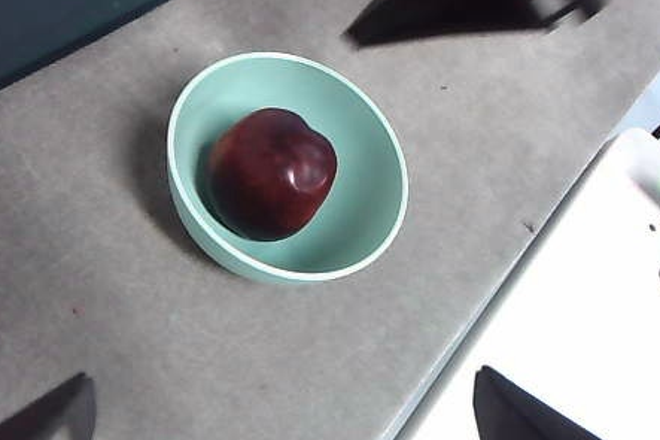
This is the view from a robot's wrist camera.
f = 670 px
What is the fingertip distance to the teal bowl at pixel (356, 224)?
1: 22.6 cm 2: 14.2 cm 3: 36.0 cm 4: 57.2 cm
-> 1
